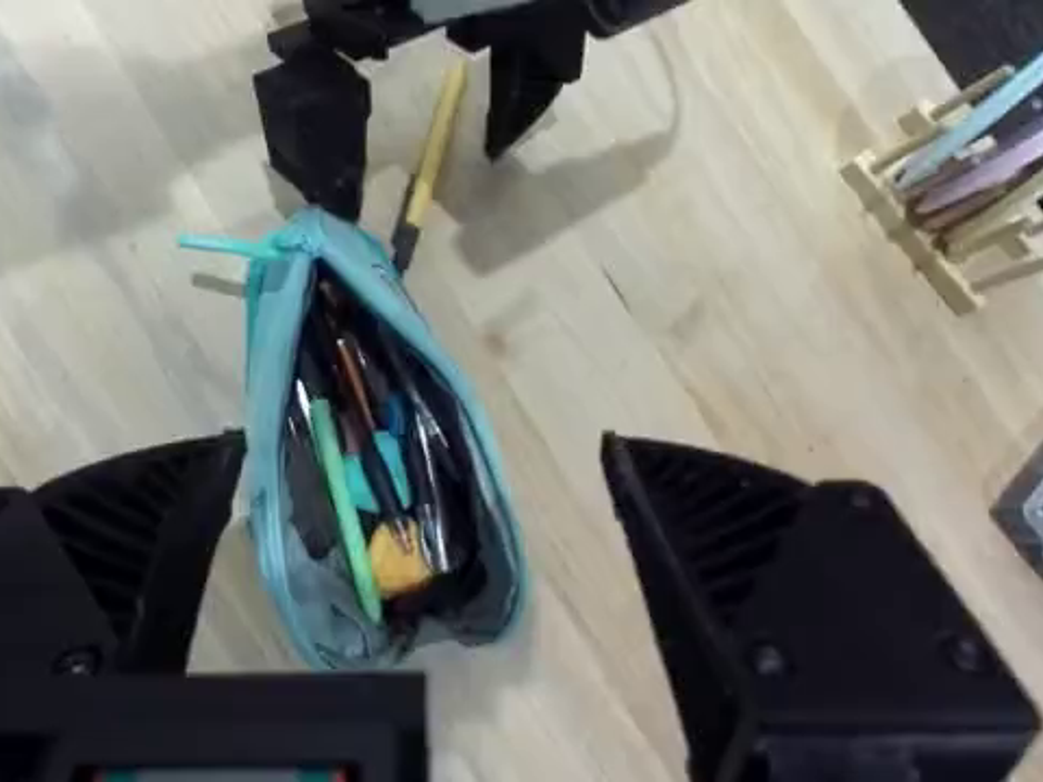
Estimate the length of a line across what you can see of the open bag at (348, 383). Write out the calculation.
Actual size: about 22.0 cm
Edge pixels: (307, 207), (411, 648)
Apparent size = sqrt((411 - 307)^2 + (648 - 207)^2) = 453 px
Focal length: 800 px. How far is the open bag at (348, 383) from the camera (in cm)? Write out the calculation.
Distance = focal length * actual size / apparent size = 800 * 22.0 / 453 = 38.9 cm
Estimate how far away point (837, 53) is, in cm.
54.8
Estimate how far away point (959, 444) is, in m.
0.513
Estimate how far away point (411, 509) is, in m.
0.404
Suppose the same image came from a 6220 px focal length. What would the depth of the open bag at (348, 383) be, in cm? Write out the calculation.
Distance = focal length * actual size / apparent size = 6220 * 22.0 / 453 = 302.1 cm
